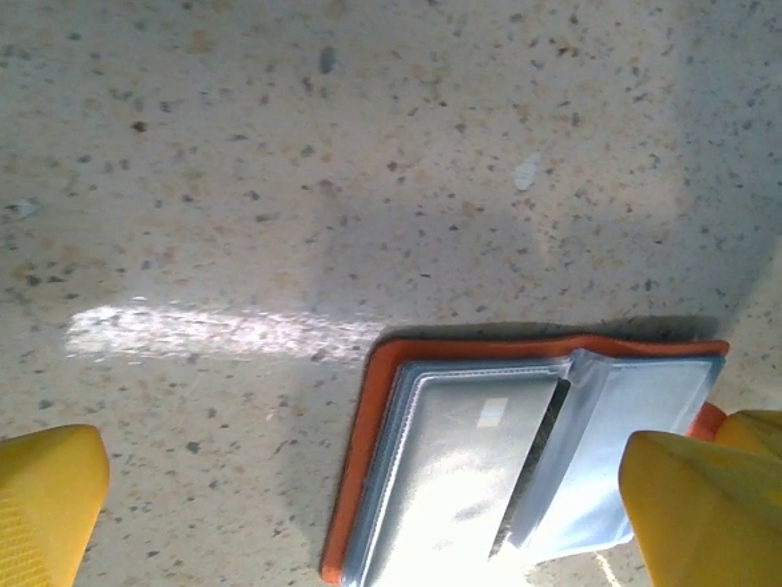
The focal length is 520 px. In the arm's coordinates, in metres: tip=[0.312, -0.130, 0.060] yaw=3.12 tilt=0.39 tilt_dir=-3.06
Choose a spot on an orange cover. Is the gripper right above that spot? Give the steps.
Orange cover: at (391, 353)
Going straight down, the gripper lands at: (289, 321)
Offset right in the picture ~ 0.028 m
Offset up in the picture ~ -0.016 m
Picture right, in the arm's axes = (cos(yaw), sin(yaw)) = (cos(3.12), sin(3.12)) = (-1.000, 0.022)
Picture up, in the arm's axes = (-sin(yaw), cos(yaw)) = (-0.022, -1.000)
Move = offset right * picture right + offset up * picture up = 0.028 * (-1.000, 0.022) + (-0.016) * (-0.022, -1.000) = (-0.028, 0.017) m
New position = tip + move = (0.312, -0.130) + (-0.028, 0.017) = (0.284, -0.113) m
Length of the move = sqrt((-0.028)**2 + 0.017**2) = 0.033 m
Lined up (within 0.02 m)? 0.033 >= 0.02, so no
